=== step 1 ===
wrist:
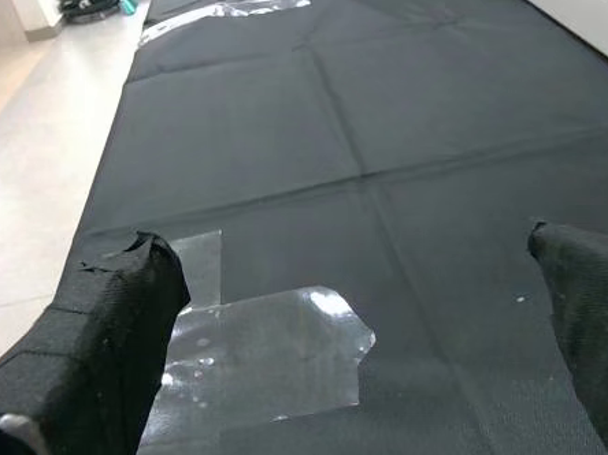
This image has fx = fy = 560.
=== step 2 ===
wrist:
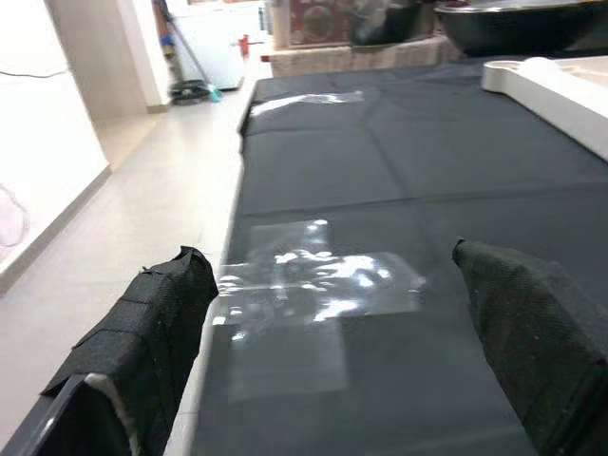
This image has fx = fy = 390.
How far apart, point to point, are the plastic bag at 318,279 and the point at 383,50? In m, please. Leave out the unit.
0.938
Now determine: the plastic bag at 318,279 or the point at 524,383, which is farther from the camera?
plastic bag at 318,279
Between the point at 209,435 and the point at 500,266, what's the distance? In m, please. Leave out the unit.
0.149
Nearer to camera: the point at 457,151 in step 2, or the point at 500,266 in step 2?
point at 500,266 in step 2
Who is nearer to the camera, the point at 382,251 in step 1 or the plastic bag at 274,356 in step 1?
plastic bag at 274,356 in step 1
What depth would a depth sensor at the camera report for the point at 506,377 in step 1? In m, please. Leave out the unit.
0.178
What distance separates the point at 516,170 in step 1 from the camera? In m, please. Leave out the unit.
0.269
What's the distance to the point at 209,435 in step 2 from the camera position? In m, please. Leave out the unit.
0.173
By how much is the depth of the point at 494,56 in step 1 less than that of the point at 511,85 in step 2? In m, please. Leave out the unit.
0.139
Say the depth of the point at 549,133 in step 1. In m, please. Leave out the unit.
0.290
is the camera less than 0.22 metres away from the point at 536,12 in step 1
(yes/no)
no
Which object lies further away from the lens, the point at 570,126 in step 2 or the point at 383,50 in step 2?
point at 383,50 in step 2
